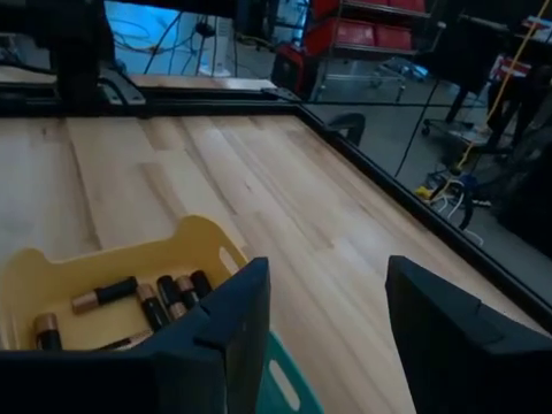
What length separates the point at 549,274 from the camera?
1934mm

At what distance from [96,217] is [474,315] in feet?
1.24

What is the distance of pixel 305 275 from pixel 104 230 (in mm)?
200

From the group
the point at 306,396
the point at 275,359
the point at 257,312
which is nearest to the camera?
the point at 257,312

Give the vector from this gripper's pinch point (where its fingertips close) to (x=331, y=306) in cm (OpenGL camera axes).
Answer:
(3.9, -7.4, -24.2)

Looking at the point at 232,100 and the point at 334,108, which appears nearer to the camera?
the point at 232,100

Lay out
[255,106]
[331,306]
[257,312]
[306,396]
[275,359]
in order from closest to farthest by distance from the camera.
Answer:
1. [257,312]
2. [306,396]
3. [275,359]
4. [331,306]
5. [255,106]

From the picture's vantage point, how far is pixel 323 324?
33.2cm

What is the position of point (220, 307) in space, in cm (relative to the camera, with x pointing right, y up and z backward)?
(-1.1, -2.0, -7.6)

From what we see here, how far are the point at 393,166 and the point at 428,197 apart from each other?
49.9cm

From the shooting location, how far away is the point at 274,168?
53.8 centimetres

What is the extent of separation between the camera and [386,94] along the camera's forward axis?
369.6cm

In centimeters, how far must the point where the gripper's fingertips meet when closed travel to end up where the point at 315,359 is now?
22.1

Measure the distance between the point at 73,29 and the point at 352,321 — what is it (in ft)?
1.50

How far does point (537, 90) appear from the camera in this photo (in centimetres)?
250.1

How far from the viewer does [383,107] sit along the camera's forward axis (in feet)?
11.77

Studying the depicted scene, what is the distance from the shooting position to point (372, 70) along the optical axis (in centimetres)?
369.9

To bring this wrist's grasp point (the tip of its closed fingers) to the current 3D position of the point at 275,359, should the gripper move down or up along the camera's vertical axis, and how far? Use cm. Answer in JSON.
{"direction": "down", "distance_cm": 7.6}

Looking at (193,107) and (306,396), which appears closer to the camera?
(306,396)

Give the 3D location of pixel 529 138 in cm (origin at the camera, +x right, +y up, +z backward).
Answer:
(155.8, 42.0, -226.5)

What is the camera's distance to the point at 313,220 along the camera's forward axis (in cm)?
45.8

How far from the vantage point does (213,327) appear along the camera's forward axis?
6.8cm

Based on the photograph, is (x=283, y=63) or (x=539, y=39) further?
(x=283, y=63)

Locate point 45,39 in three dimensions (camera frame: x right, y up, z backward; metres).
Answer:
(-0.282, 0.205, -0.467)

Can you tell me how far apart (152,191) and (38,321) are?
197mm

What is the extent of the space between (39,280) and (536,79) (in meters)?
3.02

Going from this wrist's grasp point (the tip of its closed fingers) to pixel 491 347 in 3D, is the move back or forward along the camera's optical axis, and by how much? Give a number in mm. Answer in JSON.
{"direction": "back", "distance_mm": 51}
